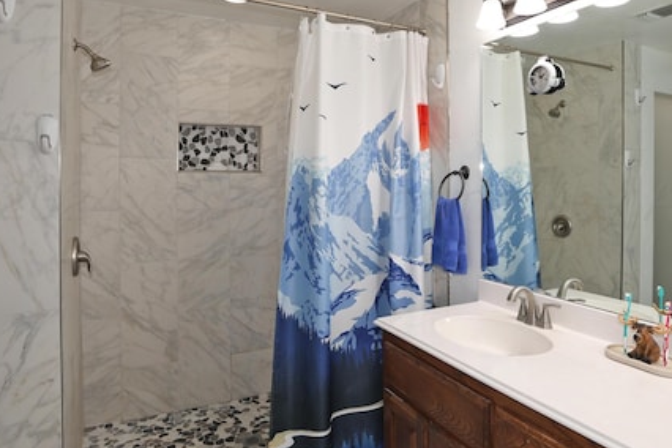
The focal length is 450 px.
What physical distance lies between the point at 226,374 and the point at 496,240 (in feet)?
6.24

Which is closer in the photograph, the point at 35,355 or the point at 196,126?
the point at 35,355

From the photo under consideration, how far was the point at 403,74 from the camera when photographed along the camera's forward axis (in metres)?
2.20

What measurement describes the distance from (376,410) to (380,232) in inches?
34.3

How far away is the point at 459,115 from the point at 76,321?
2144mm

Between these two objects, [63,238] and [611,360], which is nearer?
[611,360]

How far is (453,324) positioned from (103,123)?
216 cm

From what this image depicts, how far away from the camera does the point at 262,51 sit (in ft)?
9.44

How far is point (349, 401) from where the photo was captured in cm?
218

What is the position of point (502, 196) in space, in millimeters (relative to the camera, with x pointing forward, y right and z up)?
(1986, 751, 128)

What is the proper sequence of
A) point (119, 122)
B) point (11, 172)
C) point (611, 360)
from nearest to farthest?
1. point (611, 360)
2. point (11, 172)
3. point (119, 122)

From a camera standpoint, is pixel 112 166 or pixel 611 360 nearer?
pixel 611 360

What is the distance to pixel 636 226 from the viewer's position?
1487 mm

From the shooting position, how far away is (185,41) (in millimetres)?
2691

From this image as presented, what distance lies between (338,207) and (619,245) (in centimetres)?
114

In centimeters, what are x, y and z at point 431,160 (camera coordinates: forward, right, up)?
(235, 51, 34)

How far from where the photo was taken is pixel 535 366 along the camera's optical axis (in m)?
1.29

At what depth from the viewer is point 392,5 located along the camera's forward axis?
2.47 metres

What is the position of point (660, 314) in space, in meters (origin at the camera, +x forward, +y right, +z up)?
(1.33, 0.99, -0.27)

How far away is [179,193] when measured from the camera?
277cm

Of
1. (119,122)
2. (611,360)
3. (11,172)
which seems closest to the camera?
(611,360)

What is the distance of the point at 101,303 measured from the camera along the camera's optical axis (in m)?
2.64

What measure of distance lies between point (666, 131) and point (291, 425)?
6.13ft
